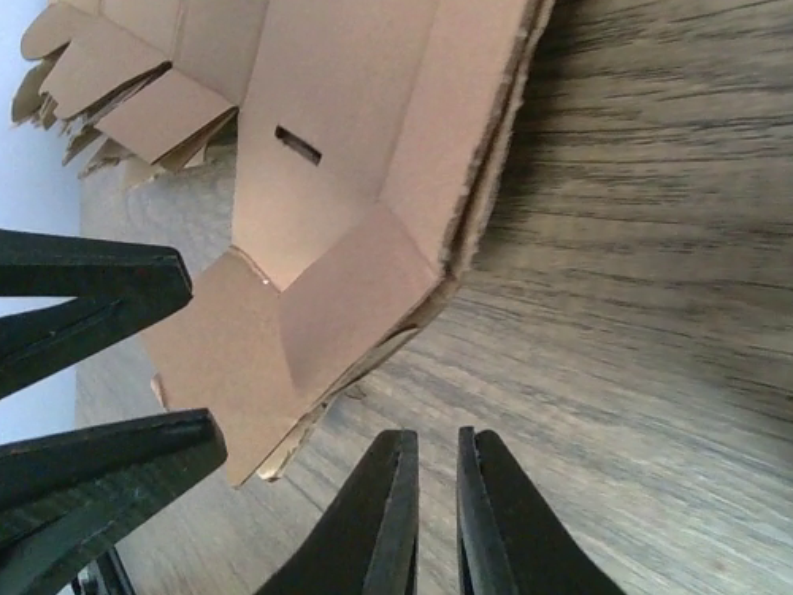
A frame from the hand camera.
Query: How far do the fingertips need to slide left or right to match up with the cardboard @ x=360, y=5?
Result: 2.2 centimetres to the left.
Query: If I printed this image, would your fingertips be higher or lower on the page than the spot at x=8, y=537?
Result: Higher.
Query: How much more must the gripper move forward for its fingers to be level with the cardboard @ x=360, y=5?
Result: 11.9 centimetres.
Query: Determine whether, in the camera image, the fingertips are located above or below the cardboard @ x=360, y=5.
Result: Below.
